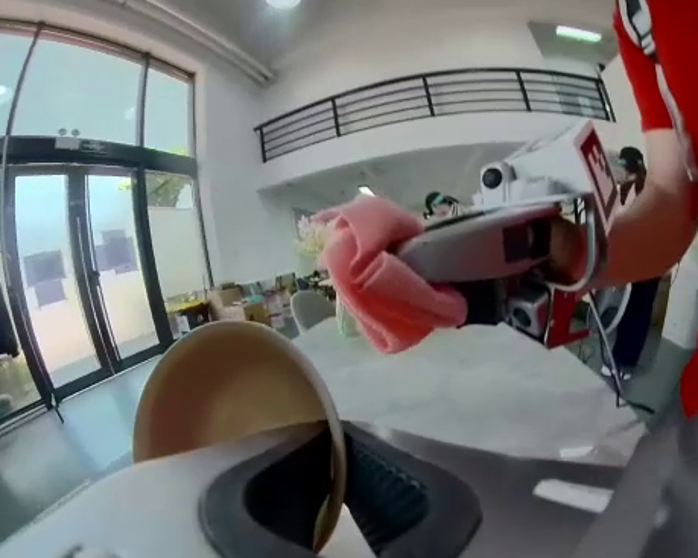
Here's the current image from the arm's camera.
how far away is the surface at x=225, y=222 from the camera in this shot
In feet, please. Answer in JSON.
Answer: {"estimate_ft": 10.4}
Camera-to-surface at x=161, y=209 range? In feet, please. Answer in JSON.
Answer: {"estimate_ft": 7.9}
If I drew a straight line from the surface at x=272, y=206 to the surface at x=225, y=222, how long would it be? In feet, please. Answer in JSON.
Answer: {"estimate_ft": 4.2}
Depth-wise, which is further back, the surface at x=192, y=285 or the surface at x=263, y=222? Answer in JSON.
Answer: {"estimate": "surface at x=263, y=222"}
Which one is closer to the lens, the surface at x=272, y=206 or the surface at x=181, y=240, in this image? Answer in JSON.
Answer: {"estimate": "surface at x=181, y=240"}
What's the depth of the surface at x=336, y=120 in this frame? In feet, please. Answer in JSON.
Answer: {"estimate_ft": 11.1}
